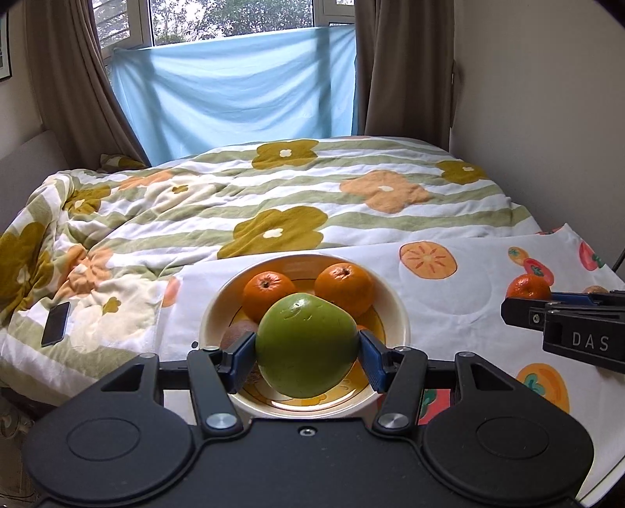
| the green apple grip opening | 0.048 m. |
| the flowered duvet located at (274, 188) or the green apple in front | The green apple. |
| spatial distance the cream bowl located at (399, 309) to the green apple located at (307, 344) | 0.175 m. |
